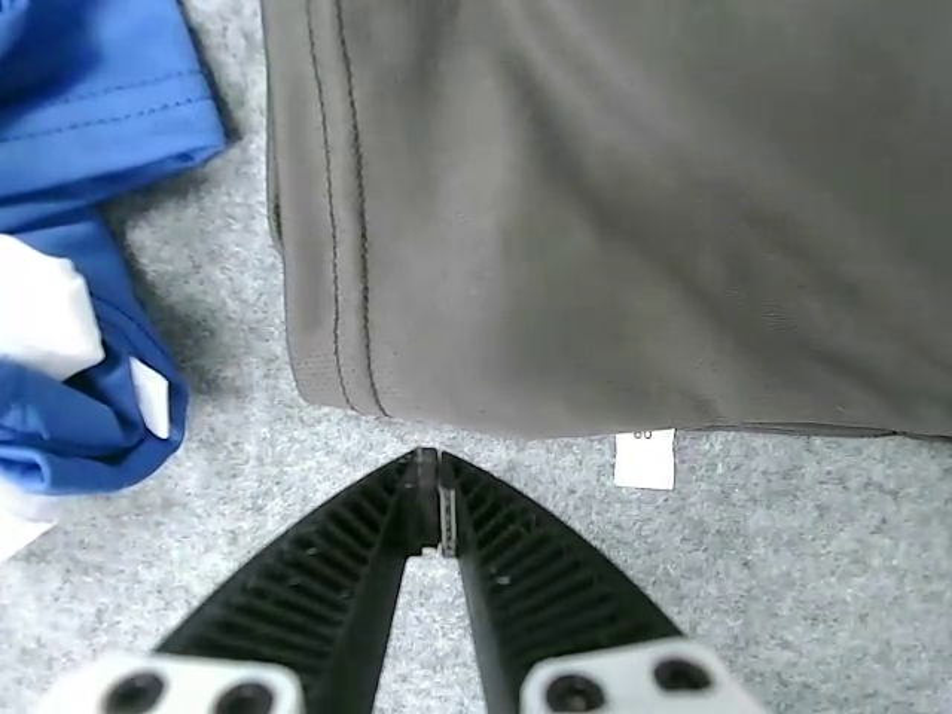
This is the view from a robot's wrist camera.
To get the crumpled blue shirt located at (88, 88) out of the picture by the shortest sideways route, do I slide it left or right? Answer in JSON.
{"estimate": "left"}
To move the crumpled blue shirt located at (88, 88) off the picture by the shortest route, should it be slid right or left? Answer in JSON.
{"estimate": "left"}
